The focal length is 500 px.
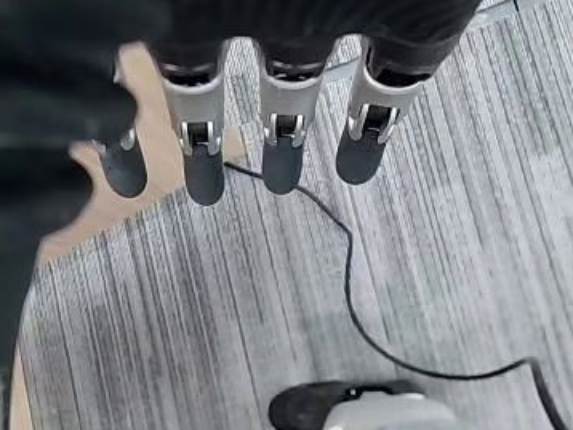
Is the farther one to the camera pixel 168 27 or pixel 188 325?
pixel 188 325

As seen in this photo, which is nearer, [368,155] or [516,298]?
[368,155]

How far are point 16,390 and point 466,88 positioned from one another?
0.726 metres

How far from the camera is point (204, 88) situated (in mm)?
131

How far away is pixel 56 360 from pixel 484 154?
2.073ft

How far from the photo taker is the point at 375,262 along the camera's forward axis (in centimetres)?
65.5

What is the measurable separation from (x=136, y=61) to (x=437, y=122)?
39.8 centimetres

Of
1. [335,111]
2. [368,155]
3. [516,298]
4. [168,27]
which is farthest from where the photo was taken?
[335,111]

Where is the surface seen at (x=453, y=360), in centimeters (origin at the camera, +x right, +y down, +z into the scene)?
(19.2, 17.0, 61.2)

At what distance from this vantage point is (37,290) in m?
0.722

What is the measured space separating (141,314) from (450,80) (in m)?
0.494

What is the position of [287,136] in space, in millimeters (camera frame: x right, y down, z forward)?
(0, -25, 173)

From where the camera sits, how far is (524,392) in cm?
59.3

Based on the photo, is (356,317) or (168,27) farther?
(356,317)

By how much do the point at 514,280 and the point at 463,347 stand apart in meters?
0.094

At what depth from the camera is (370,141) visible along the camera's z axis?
168 millimetres

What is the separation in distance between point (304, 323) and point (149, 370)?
22.6cm

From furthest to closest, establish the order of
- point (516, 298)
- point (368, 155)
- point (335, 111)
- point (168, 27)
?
point (335, 111) → point (516, 298) → point (368, 155) → point (168, 27)

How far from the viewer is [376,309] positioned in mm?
639

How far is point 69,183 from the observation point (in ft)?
0.195

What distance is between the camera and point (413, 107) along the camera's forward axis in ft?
2.295

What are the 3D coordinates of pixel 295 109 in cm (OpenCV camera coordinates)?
(0.2, -3.0, 15.9)

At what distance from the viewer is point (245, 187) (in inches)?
27.85
